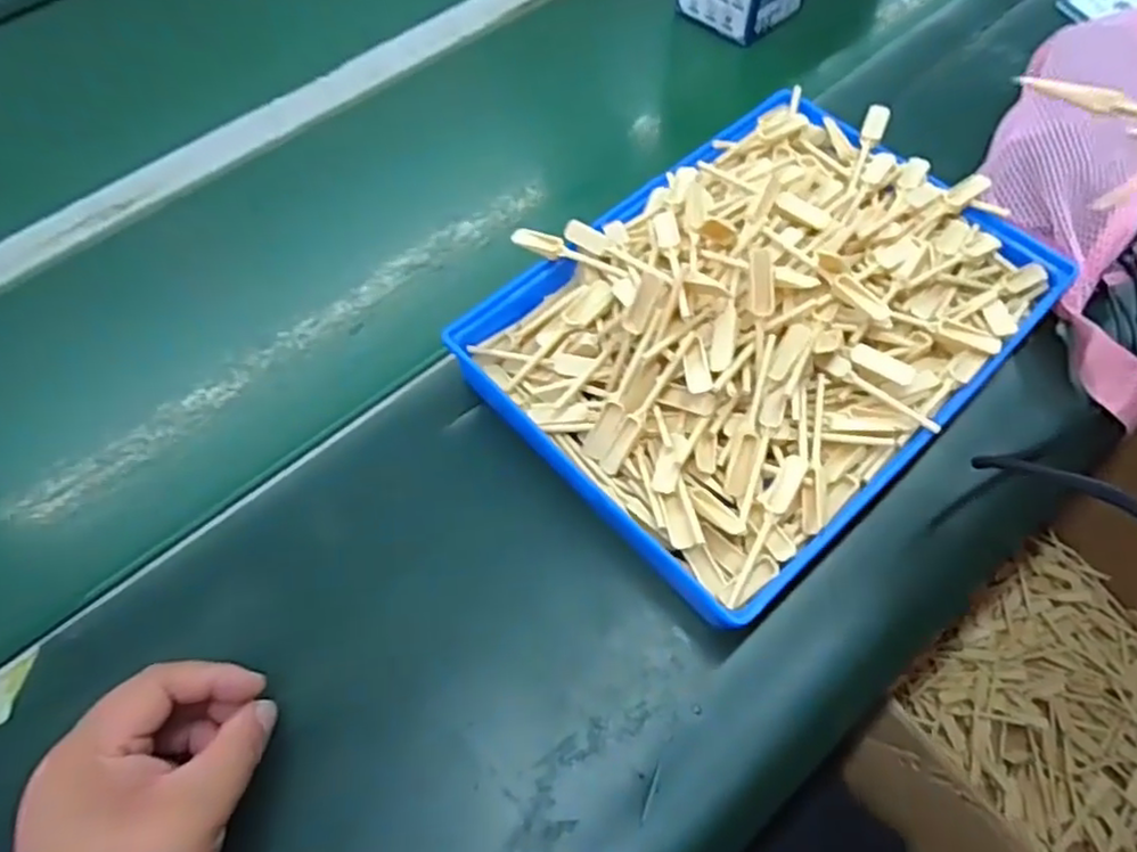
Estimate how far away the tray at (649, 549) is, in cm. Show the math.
Opposite edges: (1020, 227), (664, 582)
Physical size ≈ 30.6 cm
Apparent size = √((1020 − 664)² + (582 − 227)²) = 503 px
Focal length ≈ 730 px
Distance from the camera = focal length × physical size ÷ apparent size = 730 × 30.6 ÷ 503 = 44.4 cm
